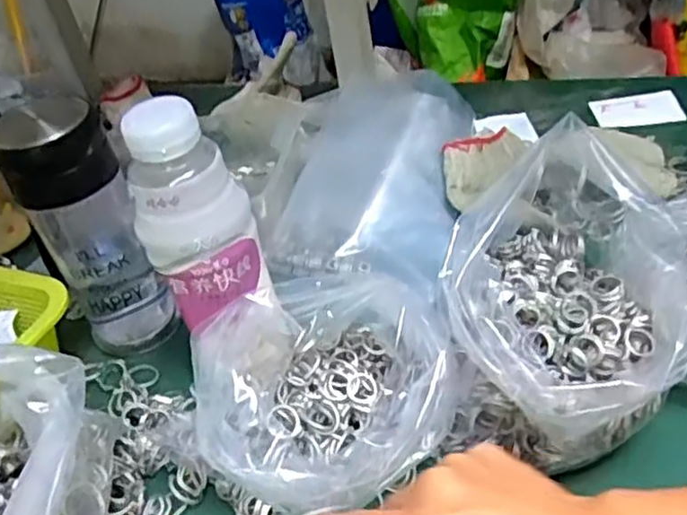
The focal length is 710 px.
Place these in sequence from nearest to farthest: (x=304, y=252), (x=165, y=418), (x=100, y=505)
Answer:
(x=100, y=505) < (x=165, y=418) < (x=304, y=252)

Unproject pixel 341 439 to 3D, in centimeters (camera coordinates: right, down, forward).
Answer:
(-0.1, 10.6, 41.1)

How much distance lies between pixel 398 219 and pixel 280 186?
0.12 metres

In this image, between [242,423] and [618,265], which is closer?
[242,423]

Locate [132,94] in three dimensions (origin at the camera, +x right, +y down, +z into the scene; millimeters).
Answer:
(-207, -160, 695)

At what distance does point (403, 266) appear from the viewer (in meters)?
0.54

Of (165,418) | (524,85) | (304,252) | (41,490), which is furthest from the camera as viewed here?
(524,85)

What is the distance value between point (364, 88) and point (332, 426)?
1.089 ft

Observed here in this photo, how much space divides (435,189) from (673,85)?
0.28 metres

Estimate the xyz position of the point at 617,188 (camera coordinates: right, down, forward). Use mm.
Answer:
(149, -37, 381)

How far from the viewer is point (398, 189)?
1.891 ft

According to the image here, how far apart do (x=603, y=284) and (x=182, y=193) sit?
0.24m

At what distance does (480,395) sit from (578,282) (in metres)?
0.09

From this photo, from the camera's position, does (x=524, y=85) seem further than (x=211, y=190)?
Yes

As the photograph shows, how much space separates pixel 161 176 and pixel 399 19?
51.68 inches

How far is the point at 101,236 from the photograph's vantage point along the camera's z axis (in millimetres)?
509

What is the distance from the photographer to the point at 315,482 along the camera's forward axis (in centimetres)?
34.4

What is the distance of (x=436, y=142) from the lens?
0.60 metres

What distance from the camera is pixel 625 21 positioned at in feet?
5.22

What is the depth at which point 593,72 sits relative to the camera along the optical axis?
4.743ft

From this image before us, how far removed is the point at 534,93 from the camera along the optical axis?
27.59 inches

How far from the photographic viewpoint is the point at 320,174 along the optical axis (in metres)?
0.61

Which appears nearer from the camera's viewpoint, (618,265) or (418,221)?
(618,265)
